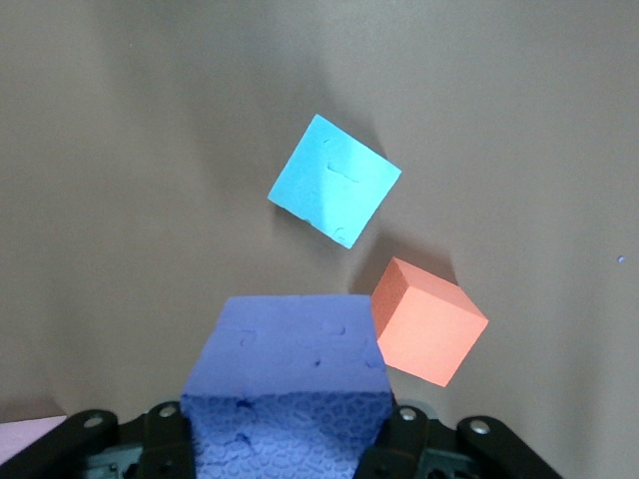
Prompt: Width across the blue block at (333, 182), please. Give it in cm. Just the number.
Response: 6.0

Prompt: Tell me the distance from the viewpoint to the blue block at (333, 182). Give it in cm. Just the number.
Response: 23.3

